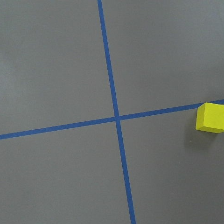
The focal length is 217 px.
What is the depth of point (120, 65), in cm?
50.0
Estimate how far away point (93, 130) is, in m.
0.47
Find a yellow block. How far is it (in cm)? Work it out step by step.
Pixel: (212, 118)
Edges: (211, 132), (214, 103)
Size in the image = √((214 − 211)² + (132 − 103)²) = 29 px
Actual size ≈ 6.0 cm
Depth = focal length × actual size ÷ size in the image = 217 × 6.0 ÷ 29 = 44.9 cm
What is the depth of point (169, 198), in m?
0.45
